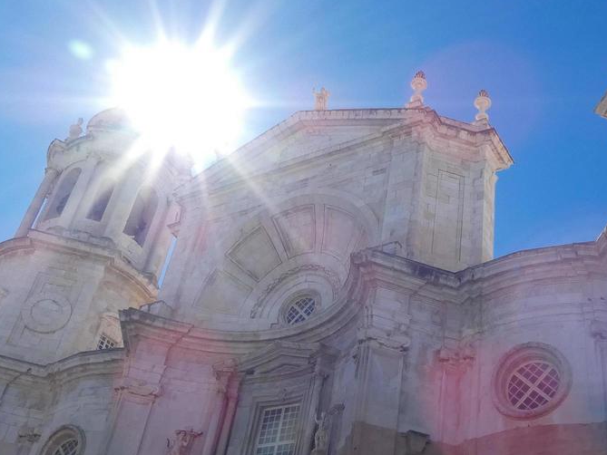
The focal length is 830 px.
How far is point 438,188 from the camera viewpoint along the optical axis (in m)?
26.1

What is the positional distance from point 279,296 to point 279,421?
207 inches

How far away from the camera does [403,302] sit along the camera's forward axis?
22085 millimetres

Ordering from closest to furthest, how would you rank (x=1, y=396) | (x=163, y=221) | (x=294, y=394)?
(x=294, y=394) → (x=1, y=396) → (x=163, y=221)

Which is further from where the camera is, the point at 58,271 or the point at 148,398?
the point at 58,271

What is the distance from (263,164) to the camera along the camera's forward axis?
106 feet

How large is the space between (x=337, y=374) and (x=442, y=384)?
3.27 m

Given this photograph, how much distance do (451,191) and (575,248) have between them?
21.0 ft

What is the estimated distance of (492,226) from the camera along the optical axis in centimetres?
2652

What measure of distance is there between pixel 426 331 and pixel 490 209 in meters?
6.43

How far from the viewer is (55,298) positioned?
34.9 m

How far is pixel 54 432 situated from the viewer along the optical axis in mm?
29381

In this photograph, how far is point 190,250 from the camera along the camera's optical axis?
31.3 meters

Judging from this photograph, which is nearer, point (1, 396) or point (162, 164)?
point (1, 396)

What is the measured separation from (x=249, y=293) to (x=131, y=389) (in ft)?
17.9

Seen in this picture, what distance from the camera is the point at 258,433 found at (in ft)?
83.4

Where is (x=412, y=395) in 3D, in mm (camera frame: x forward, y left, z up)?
(20838, -2763, -4270)

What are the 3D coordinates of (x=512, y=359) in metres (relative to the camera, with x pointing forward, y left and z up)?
(20.69, -5.31, -3.38)

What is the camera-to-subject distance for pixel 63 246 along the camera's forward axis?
35.9 m

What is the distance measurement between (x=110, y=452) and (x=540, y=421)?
42.9 feet

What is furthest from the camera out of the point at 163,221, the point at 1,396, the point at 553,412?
the point at 163,221

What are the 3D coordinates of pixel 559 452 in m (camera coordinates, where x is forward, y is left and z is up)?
(18.47, -5.86, -5.19)
